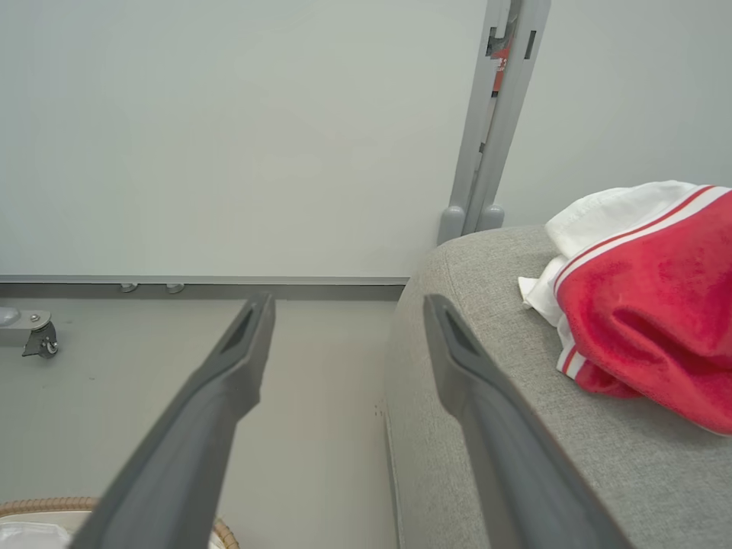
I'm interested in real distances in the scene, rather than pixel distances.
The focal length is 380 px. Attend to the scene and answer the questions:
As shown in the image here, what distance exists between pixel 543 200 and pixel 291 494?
0.585 metres

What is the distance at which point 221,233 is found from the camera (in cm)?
67.3

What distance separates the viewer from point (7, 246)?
677 mm

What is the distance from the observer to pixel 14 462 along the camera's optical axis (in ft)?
1.674

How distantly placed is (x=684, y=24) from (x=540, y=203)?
0.270m

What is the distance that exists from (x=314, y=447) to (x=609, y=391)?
45.4cm

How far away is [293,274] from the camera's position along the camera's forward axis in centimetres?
73.9

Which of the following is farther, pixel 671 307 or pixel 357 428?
pixel 357 428

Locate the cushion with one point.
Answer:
[575, 447]

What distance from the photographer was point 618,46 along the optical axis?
0.477 metres

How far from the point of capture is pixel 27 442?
0.536 metres

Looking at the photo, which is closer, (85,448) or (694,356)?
(694,356)

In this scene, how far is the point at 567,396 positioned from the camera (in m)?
0.252

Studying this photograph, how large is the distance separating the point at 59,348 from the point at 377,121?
743 millimetres

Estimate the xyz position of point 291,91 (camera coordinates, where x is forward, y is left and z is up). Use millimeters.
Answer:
(523, 106, 263)

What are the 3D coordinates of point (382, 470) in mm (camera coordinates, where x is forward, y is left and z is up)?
(551, -24, -288)

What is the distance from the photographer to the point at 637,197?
0.265 metres

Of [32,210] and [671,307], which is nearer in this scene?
[671,307]
